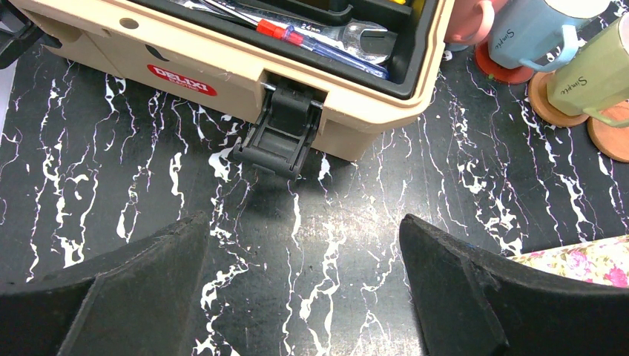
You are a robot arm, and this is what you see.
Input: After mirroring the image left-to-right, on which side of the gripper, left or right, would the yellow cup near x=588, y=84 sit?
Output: left
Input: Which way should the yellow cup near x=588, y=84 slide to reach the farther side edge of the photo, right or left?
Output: left
